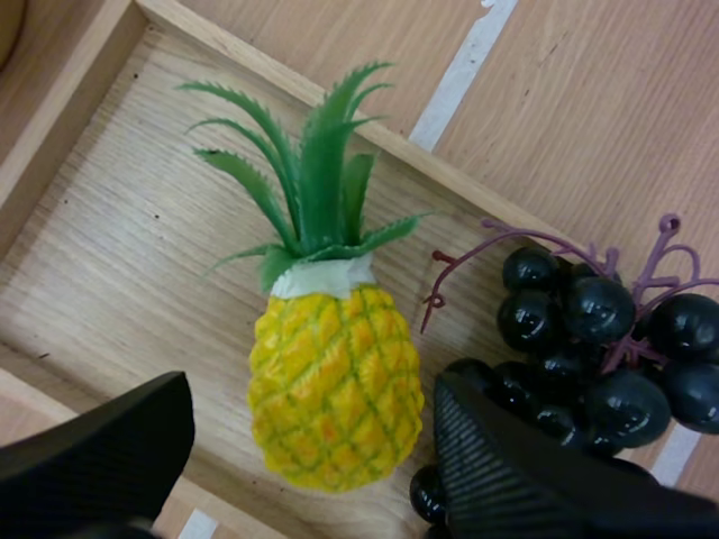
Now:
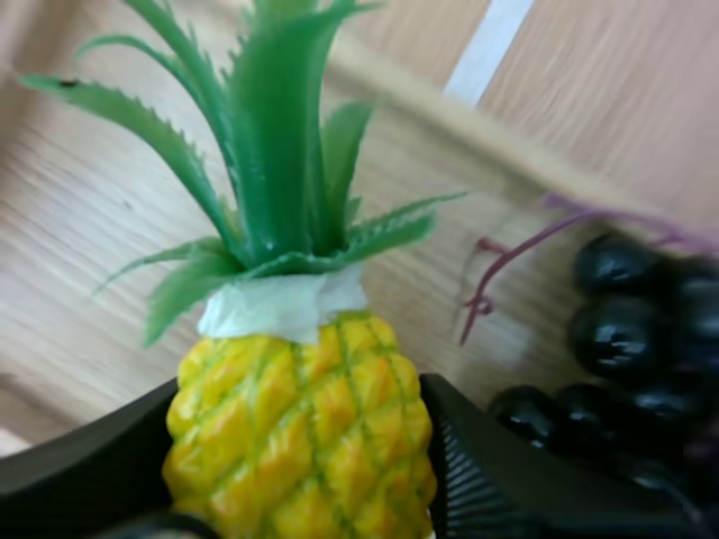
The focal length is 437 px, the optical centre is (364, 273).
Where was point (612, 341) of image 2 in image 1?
[526, 320]
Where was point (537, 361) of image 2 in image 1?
[478, 343]
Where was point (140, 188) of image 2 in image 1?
[166, 204]
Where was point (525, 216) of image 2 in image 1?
[467, 234]
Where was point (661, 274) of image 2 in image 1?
[560, 275]
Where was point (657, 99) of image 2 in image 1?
[562, 152]
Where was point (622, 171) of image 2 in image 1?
[539, 203]
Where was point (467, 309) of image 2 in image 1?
[426, 304]
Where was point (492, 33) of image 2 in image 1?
[445, 97]
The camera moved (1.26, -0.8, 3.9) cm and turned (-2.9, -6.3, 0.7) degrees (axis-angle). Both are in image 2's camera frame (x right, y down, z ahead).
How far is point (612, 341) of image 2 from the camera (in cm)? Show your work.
Match in image 1: (526, 320)
Lens distortion: small
Without the rotation = (526, 320) rotated by (2.9, 6.3, -0.7) degrees = (583, 297)
Shift in y = 297 - 341 = -44 px
Pixels from centre = 297 - 273 = 24 px
Depth = (focal length * move down - pixels from centre * move ahead) / shift = (437 * (-0.8) - 24 * 3.9) / (-44) = (-349.6 - 93.6) / (-44) = -443.2 / (-44) = 10.1 cm
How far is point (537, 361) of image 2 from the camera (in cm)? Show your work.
Match in image 1: (478, 343)
Lens distortion: small
Without the rotation = (478, 343) rotated by (2.9, 6.3, -0.7) degrees = (531, 321)
Shift in y = 321 - 361 = -40 px
Pixels from centre = 321 - 273 = 48 px
Depth = (focal length * move down - pixels from centre * move ahead) / shift = (437 * (-0.8) - 48 * 3.9) / (-40) = (-349.6 - 187.2) / (-40) = -536.8 / (-40) = 13.4 cm
